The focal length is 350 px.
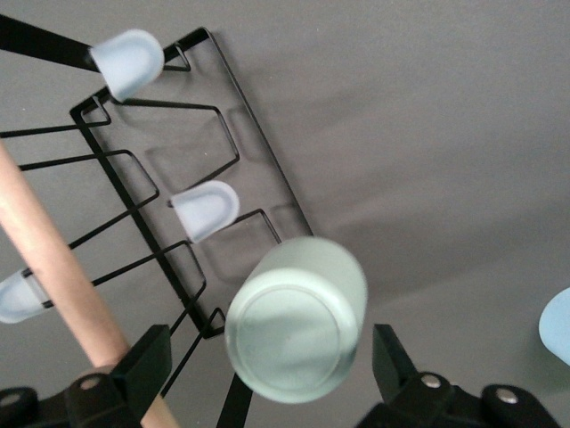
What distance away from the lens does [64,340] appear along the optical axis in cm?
33.7

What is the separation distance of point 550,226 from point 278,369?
10.50 inches

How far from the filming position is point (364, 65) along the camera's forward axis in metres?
0.262

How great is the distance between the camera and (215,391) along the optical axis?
34.1 centimetres

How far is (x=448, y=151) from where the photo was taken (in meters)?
0.273

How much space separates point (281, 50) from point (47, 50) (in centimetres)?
15.4

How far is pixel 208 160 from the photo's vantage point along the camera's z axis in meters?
0.286

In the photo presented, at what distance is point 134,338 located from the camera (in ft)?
1.085

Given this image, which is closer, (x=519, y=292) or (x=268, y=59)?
(x=268, y=59)

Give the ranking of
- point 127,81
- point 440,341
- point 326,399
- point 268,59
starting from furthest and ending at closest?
1. point 326,399
2. point 440,341
3. point 268,59
4. point 127,81

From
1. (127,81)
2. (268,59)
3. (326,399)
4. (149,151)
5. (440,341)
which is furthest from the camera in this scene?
(326,399)

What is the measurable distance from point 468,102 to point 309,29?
0.133 metres

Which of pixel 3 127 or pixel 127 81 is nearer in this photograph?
pixel 127 81

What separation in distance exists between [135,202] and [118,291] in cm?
8.9

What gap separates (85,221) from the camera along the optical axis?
1.004 feet

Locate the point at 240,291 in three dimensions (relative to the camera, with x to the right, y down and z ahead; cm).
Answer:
(-2.1, 3.3, 15.2)

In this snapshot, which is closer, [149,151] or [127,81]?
[127,81]

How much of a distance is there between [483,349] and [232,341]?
27.0cm

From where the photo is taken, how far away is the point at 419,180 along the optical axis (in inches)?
11.04

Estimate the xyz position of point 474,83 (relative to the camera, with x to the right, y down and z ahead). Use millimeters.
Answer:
(142, -100, 260)

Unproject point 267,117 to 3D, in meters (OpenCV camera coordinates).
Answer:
(-0.016, -0.078, 0.276)

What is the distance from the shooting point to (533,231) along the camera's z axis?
0.285m

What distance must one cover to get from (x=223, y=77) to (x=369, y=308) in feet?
0.764
